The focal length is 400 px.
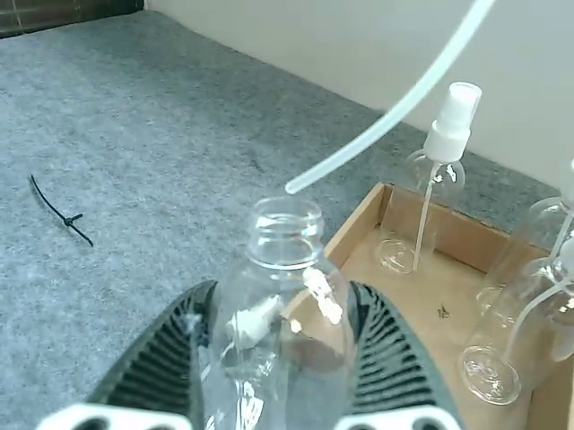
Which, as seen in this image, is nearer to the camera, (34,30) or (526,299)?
(526,299)

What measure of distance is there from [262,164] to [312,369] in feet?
0.979

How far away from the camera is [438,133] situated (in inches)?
9.12

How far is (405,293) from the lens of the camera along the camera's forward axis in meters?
0.290

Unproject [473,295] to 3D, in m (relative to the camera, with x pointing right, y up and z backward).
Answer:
(0.129, -0.058, -0.296)

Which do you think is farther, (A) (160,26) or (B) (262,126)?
(A) (160,26)

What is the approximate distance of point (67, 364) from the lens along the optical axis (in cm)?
22.9

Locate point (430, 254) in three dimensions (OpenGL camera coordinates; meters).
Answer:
(0.098, -0.029, -0.297)

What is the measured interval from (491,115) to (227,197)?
0.935 feet

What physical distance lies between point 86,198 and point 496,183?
37.9 cm

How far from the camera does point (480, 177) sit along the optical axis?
0.411 meters

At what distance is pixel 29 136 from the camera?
1.259 feet

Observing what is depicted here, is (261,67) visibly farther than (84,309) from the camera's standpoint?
Yes

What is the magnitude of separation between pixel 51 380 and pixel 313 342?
0.190 meters

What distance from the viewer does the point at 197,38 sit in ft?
1.980

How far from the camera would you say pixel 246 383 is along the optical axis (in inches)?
4.27

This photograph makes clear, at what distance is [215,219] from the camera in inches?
12.85

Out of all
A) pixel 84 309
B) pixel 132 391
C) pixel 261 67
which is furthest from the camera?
pixel 261 67

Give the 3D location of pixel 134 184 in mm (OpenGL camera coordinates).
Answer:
(-139, 26, -348)

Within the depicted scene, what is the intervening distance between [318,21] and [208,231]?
0.319 meters

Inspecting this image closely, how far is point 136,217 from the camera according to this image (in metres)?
0.320

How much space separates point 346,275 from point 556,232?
13.3cm

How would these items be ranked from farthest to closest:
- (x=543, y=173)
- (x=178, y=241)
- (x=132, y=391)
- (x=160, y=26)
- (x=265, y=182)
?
(x=160, y=26)
(x=543, y=173)
(x=265, y=182)
(x=178, y=241)
(x=132, y=391)
